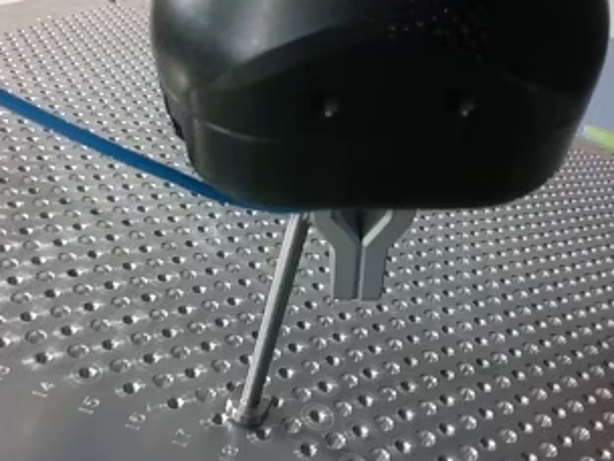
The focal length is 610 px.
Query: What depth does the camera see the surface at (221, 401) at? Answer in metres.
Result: About 0.270 metres.
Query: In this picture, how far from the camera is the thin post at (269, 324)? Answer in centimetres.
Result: About 24.2 centimetres.
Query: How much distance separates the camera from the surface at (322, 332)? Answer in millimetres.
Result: About 327 millimetres.
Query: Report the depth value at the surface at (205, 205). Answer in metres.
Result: About 0.414 metres.
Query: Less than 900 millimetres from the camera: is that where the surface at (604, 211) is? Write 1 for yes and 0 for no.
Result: 1
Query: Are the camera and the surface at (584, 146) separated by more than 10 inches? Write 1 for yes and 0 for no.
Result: 1
